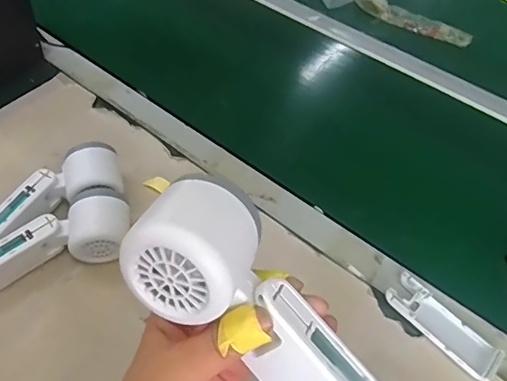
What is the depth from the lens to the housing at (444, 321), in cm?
44.1
